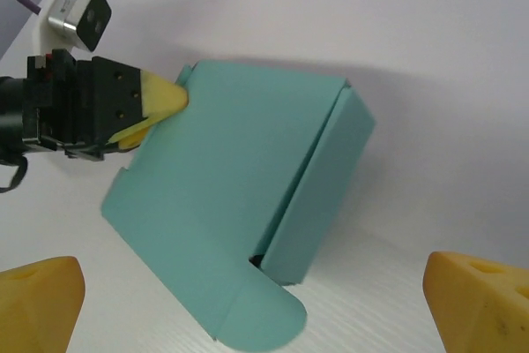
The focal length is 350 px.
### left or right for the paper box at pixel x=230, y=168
Left.

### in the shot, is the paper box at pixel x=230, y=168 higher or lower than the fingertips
Higher.

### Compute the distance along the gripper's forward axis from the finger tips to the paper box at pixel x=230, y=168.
0.089 meters.

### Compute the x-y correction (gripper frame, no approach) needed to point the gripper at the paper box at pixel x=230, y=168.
Left 0.011 meters and down 0.020 meters.

